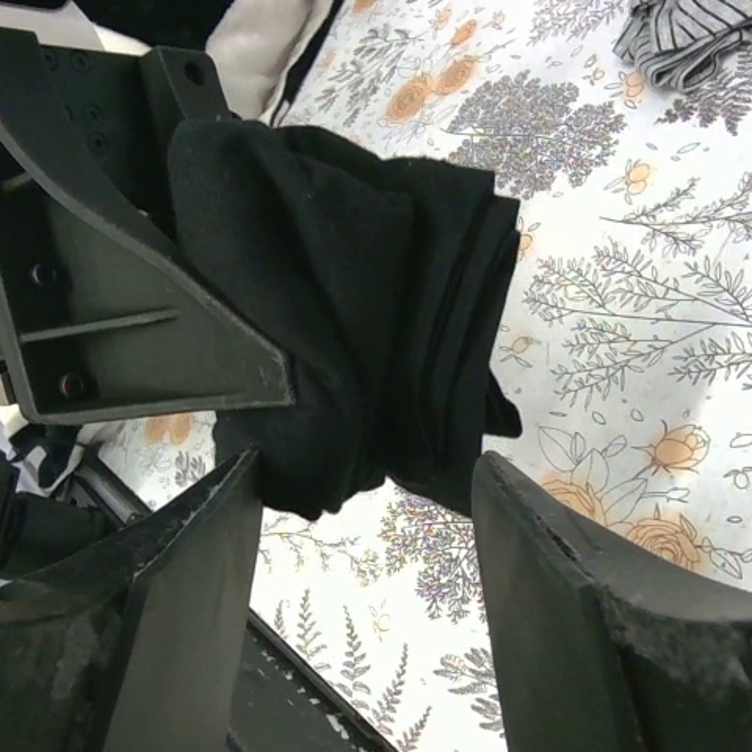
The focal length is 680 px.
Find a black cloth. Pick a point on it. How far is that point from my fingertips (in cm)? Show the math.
Where the fingertips would meet: pixel (364, 467), depth ~ 14.9 cm
Black cloth: pixel (354, 246), depth ~ 14.3 cm
Forward = object depth - fingertip depth = 14.3 - 14.9 = -0.6 cm
Right of the fingertips ~ -0.2 cm
Down from the fingertips ~ -4.7 cm
Distance = sqrt(forward**2 + right**2 + down**2) = sqrt((-0.6)**2 + (-0.2)**2 + (-4.7)**2) = 4.7 cm
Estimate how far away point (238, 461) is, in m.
0.14
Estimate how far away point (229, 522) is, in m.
0.11
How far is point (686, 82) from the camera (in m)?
0.31
